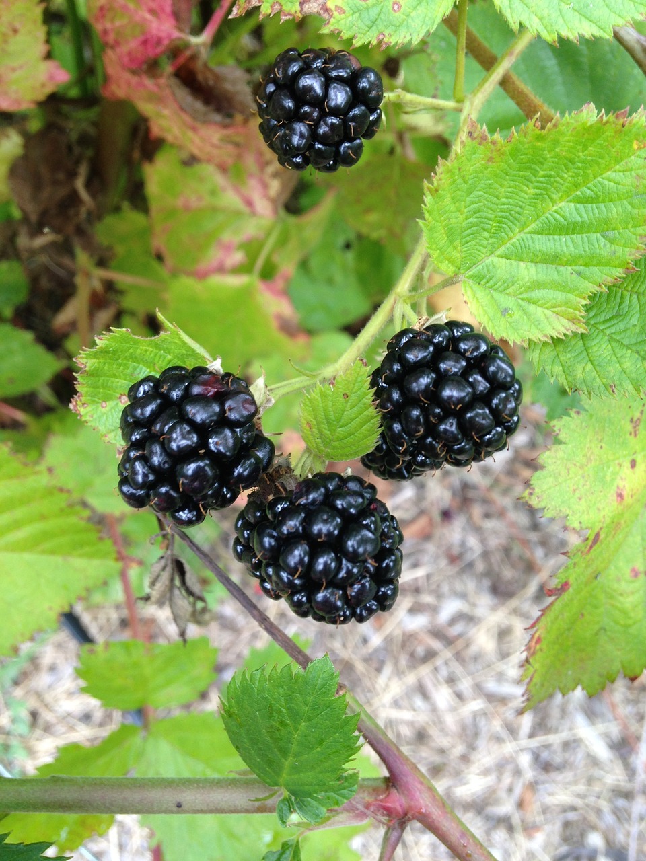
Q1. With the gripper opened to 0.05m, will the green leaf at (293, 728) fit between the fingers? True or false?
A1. True.

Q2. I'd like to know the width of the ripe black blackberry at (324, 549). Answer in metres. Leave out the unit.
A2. 0.021

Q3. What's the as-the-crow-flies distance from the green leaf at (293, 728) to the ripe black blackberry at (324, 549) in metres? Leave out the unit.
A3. 0.028

